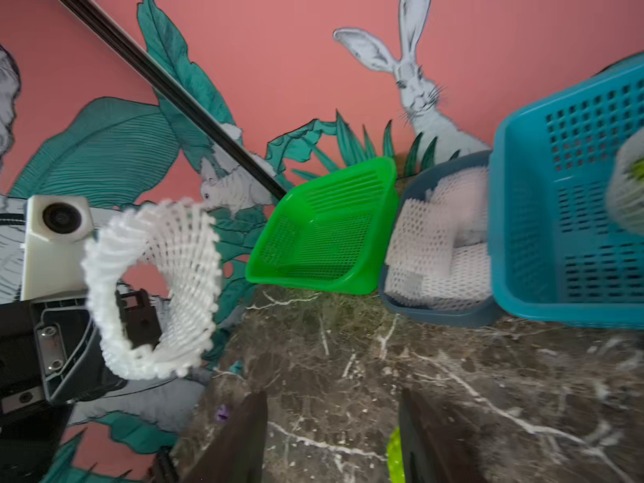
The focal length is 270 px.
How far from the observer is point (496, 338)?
1.036 ft

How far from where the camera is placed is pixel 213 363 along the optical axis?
0.76m

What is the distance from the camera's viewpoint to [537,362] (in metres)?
0.28

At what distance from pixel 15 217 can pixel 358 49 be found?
69.3cm

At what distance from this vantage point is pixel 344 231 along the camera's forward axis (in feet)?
2.05

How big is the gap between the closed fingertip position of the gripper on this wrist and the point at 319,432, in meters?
0.38

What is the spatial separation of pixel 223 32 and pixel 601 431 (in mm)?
752

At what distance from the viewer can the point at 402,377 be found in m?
0.37

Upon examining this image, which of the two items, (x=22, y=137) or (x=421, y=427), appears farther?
(x=22, y=137)

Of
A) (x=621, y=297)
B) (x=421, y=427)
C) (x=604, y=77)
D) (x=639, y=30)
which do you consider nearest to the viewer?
(x=421, y=427)

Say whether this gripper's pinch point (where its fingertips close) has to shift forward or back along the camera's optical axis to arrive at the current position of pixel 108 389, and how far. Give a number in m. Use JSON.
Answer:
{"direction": "forward", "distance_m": 0.091}

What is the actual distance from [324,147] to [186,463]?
2.384ft

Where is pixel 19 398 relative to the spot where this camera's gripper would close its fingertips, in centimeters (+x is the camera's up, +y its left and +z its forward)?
(-3.8, 19.1, 7.7)

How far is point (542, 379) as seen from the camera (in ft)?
0.88

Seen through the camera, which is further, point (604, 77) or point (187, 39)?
point (187, 39)

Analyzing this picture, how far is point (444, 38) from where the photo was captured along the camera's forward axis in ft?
1.30

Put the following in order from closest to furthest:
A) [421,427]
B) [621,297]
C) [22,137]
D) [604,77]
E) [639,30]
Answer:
[421,427] < [621,297] < [604,77] < [639,30] < [22,137]

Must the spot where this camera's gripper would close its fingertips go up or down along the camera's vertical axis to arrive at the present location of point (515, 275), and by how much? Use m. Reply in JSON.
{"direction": "up", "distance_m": 0.022}

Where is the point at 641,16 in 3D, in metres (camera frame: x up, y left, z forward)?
(0.235, -0.359, 0.300)

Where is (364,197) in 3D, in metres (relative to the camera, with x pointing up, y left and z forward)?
(0.088, -0.095, 0.594)

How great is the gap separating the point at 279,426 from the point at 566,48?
66.8cm

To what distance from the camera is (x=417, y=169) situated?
0.60 m

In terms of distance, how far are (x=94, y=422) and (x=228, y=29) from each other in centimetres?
78.8

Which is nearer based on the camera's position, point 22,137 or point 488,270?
point 488,270

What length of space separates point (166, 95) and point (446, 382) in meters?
0.83

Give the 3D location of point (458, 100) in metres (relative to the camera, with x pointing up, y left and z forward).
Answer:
(0.220, -0.230, 0.453)

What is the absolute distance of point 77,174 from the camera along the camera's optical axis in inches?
23.17
